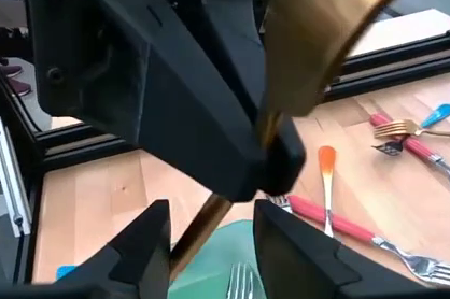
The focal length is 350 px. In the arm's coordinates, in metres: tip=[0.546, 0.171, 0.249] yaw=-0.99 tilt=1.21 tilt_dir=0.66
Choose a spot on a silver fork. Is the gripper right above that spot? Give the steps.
Silver fork: at (237, 293)
Going straight down, the gripper lands at: (210, 223)
Gap right in the picture ≈ 0.001 m
Gap up in the picture ≈ 0.098 m, after correcting for the viewing angle (in raw pixels, the point is below the landing spot)
Picture right, in the arm's axes = (cos(yaw), sin(yaw)) = (cos(-0.99), sin(-0.99)) = (0.549, -0.836)
Picture up, in the arm's axes = (-sin(yaw), cos(yaw)) = (0.836, 0.549)
Move = gap right × picture right + gap up × picture up = 0.001 × (0.549, -0.836) + 0.098 × (0.836, 0.549) = (0.082, 0.053) m
Target = tip + move = (0.546, 0.171) + (0.082, 0.053) = (0.628, 0.224) m
Length of the move = √(0.082² + 0.053²) = 0.098 m
Lined up (within 0.02 m)? 0.098 ≥ 0.02, so no
